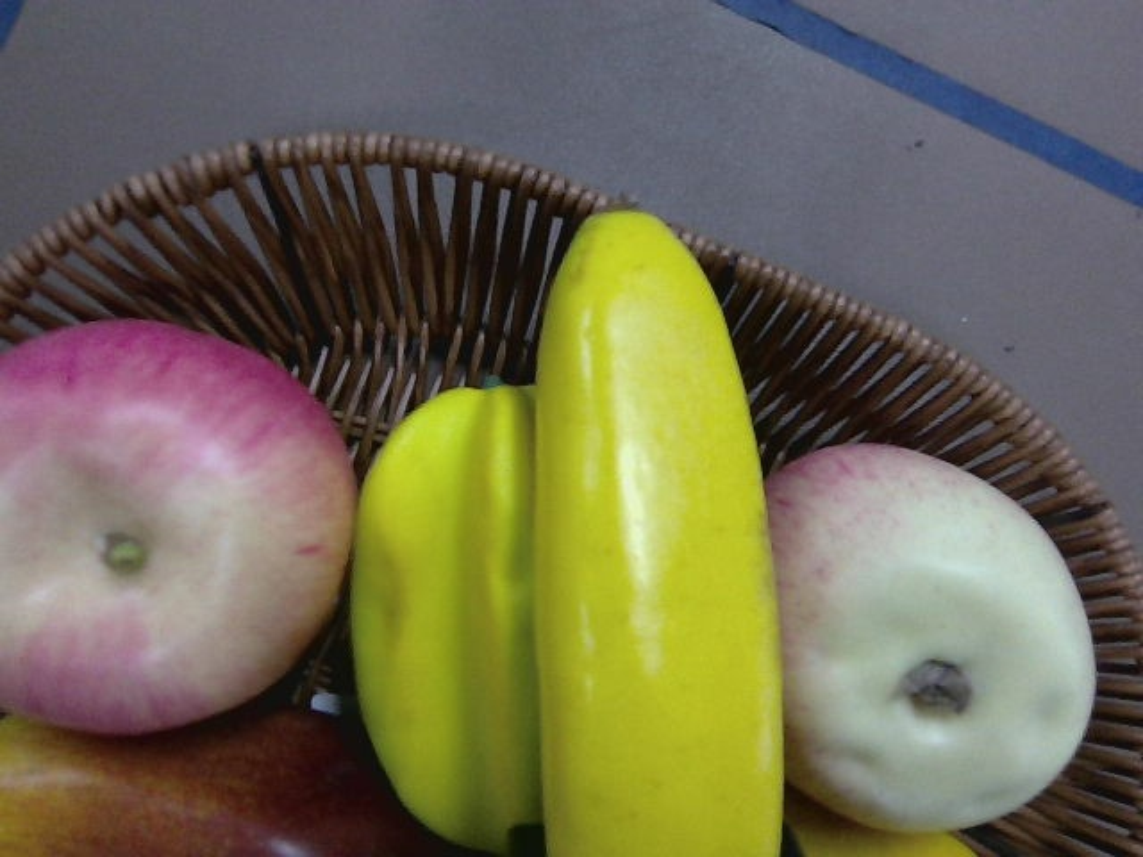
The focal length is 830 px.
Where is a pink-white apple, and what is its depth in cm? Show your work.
Location: (181, 486)
Opposite edges: (178, 327), (178, 723)
Apparent size = 723 − 327 = 396 px
True size ≈ 7.5 cm
Depth = focal length × true size / apparent size = 830 × 7.5 / 396 = 15.7 cm
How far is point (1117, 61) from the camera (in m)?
0.238
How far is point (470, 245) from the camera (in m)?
0.197
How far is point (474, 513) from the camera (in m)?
0.136
